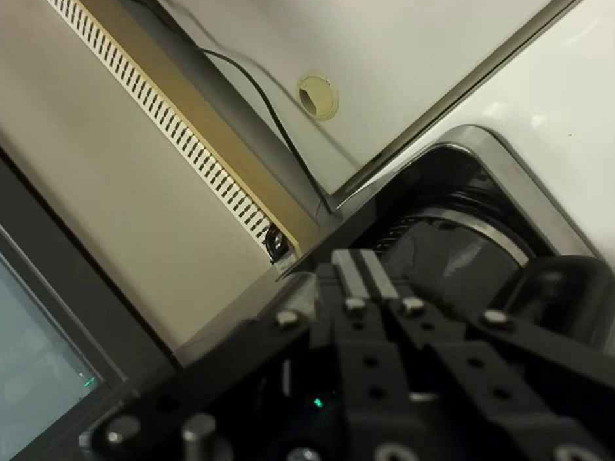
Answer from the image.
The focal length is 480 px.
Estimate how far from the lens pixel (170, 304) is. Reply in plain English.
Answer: It's about 0.627 m away.
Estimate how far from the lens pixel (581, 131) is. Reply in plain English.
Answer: It's about 0.372 m away.
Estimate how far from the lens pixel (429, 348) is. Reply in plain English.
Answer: It's about 0.108 m away.
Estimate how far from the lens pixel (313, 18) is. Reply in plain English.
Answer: It's about 0.632 m away.
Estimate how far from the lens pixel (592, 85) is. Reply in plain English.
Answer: It's about 0.359 m away.
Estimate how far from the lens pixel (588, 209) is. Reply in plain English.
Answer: It's about 0.388 m away.
